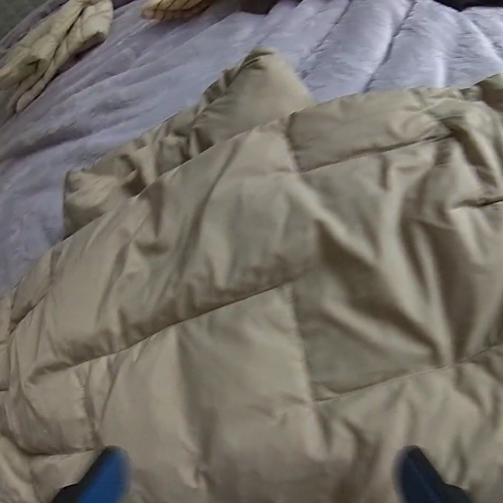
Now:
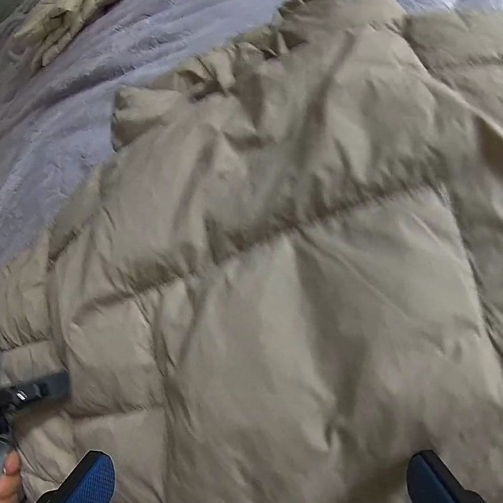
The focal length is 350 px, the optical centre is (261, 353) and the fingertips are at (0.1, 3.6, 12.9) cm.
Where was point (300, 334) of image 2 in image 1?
[177, 404]
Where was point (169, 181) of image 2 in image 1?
[95, 278]
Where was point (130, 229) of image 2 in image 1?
[68, 315]
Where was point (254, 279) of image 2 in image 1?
[149, 361]
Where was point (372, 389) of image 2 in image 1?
[220, 445]
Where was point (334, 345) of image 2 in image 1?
[198, 413]
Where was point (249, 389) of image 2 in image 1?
[144, 441]
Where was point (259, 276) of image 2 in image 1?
[153, 359]
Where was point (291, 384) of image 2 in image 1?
[170, 439]
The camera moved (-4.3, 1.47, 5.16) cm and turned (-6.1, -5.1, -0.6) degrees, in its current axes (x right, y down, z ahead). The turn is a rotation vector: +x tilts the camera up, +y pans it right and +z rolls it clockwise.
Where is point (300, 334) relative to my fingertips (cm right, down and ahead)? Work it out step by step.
In image 1: (177, 404)
Lens distortion: small
Without the rotation = (177, 404) rotated by (6.1, 5.1, 0.6) degrees = (210, 365)
Shift in x = 210 − 300 = -90 px
Pixels from centre = 210 − 261 = -51 px
Depth = (focal length × move right − pixels from centre × move ahead) / shift = (350 × (-4.3) − (-51) × 5.16) / (-90) = (-1505 − (-263.16)) / (-90) = -1241.84 / (-90) = 13.8 cm
Right of the camera = (x − centre x) × depth / focal length = (300 − 261) × 13.8 / 350 = 1.5 cm
Down from the camera = (y − centre y) × depth / focal length = (334 − 353) × 13.8 / 350 = -0.7 cm
From the fingertips = (right, down, depth) − fingertips = (1.5, -0.7, 13.8) − (0.1, 3.6, 12.9) = (1.4, -4.3, 0.9) cm
Between the fingers? no
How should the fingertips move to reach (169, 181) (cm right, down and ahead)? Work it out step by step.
In image 1: (95, 278)
Lens distortion: too large to triangulate
Depth ≈ 16.1 cm
Right of the camera ≈ -4.8 cm
Down from the camera ≈ -8.9 cm
From the fingertips = (right, down, depth) − fingertips = (-4.8, -8.9, 16.1) − (0.1, 3.6, 12.9) = (-4.9, -12.5, 3.2) cm
Between the fingers? no
